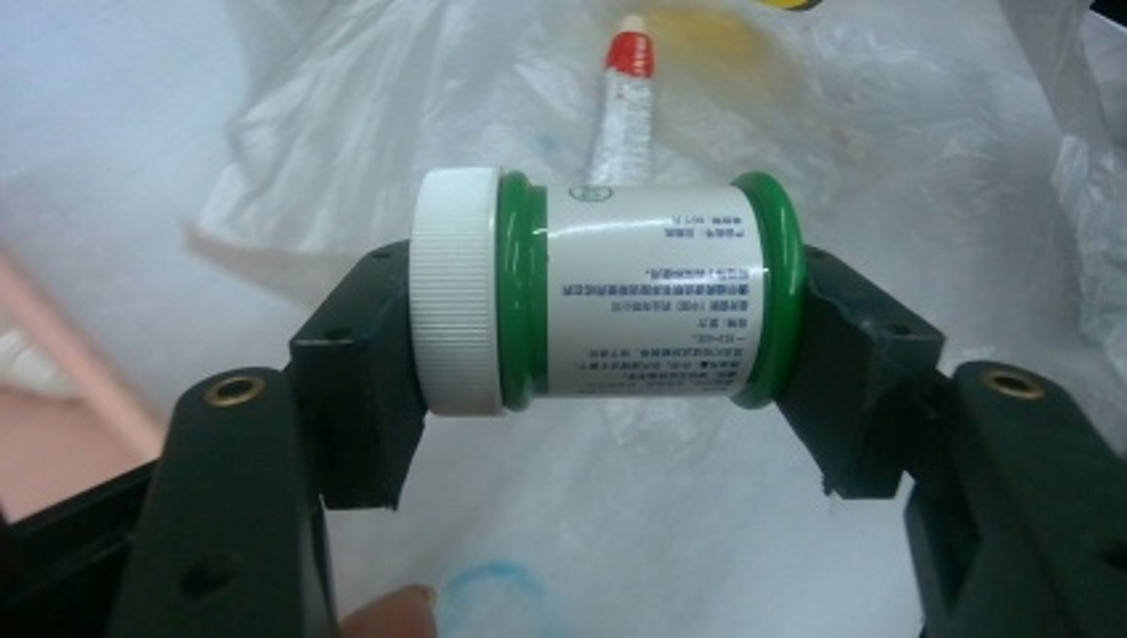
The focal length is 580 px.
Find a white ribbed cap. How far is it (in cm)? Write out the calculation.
Position in the image: (455, 208)
Endpoints: (410, 291), (492, 290)
Size in the image = √((492 − 410)² + (291 − 290)²) = 82 px
True size ≈ 1.3 cm
Depth = focal length × true size / size in the image = 580 × 1.3 / 82 = 9.2 cm
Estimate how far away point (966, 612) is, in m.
0.06
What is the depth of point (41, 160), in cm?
23.9
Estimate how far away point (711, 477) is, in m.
0.20
